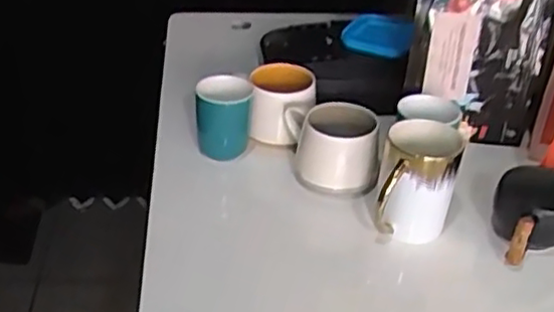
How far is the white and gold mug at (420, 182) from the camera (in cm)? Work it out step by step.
Edges: (432, 121), (399, 242)
Real size: about 12.5 cm
Apparent size = sqrt((432 - 399)^2 + (242 - 121)^2) = 125 px
Focal length: about 670 px
Depth = focal length * real size / apparent size = 670 * 12.5 / 125 = 67.0 cm
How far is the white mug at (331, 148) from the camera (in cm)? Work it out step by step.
Edges: (336, 101), (336, 194)
Real size: about 10.2 cm
Apparent size = 194 - 101 = 93 px
Depth = focal length * real size / apparent size = 670 * 10.2 / 93 = 73.5 cm
